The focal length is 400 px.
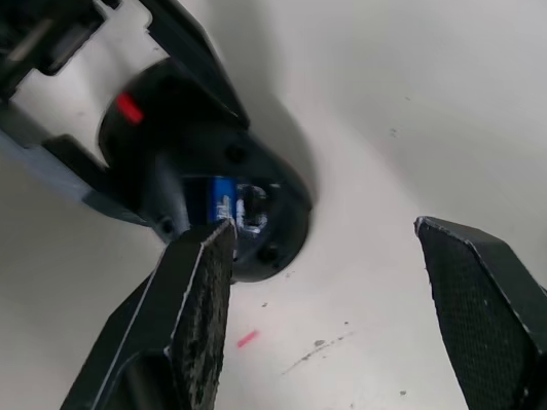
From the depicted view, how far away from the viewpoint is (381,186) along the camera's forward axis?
0.553 feet

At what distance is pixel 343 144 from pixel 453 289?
0.338ft

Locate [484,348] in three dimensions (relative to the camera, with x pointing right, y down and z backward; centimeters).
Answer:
(3.7, 2.5, -6.8)

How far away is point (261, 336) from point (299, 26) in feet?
0.461

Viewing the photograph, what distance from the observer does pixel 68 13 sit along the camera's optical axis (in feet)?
0.499

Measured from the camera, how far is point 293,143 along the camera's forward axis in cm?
17.9

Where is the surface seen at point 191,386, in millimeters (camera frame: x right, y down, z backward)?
(-13, 30, -65)

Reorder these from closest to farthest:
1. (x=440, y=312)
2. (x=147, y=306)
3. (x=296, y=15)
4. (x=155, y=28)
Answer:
(x=147, y=306)
(x=440, y=312)
(x=155, y=28)
(x=296, y=15)

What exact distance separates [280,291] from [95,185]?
0.283ft

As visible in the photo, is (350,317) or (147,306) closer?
(147,306)

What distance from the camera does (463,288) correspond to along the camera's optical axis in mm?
76

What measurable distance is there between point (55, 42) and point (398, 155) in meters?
0.146

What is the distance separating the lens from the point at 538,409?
0.058 m

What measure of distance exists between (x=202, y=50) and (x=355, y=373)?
14.3 centimetres

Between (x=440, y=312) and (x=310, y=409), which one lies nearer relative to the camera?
(x=440, y=312)

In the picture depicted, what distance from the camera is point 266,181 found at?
0.521 ft

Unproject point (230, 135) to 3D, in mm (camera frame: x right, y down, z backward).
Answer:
(-17, -28, -164)

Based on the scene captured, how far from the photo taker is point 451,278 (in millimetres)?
82

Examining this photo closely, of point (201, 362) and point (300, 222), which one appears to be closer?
point (201, 362)

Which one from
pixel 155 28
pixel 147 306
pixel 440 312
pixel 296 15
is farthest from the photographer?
pixel 296 15

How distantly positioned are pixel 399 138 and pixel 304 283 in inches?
2.91

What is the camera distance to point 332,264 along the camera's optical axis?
17.0 cm

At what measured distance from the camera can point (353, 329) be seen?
165 millimetres
